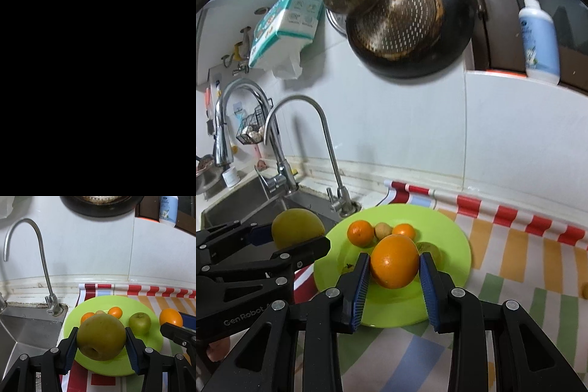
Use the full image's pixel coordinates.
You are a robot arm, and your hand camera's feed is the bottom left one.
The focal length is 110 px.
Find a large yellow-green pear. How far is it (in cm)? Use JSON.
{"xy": [100, 337], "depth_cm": 8.8}
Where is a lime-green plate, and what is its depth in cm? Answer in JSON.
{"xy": [154, 340], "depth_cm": 20.6}
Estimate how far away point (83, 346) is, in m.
0.089
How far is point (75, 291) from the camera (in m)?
0.360
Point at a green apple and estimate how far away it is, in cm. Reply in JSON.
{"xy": [139, 324], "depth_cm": 20.7}
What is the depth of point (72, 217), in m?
0.229
